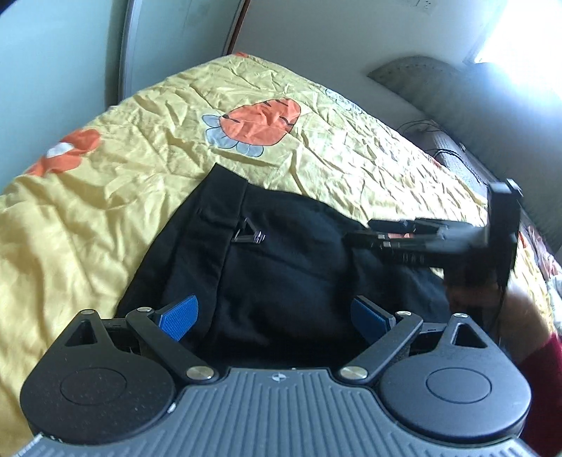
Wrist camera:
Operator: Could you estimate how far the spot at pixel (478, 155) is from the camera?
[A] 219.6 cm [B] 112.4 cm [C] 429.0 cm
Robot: B
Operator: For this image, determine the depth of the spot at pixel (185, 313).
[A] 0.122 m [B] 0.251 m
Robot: A
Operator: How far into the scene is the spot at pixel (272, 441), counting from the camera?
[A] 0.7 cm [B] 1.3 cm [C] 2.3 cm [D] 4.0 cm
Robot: D
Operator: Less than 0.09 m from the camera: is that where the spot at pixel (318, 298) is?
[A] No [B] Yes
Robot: A
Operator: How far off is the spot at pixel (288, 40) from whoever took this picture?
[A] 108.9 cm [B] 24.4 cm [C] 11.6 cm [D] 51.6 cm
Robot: A
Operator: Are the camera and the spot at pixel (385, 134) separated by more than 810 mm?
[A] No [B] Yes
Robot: A
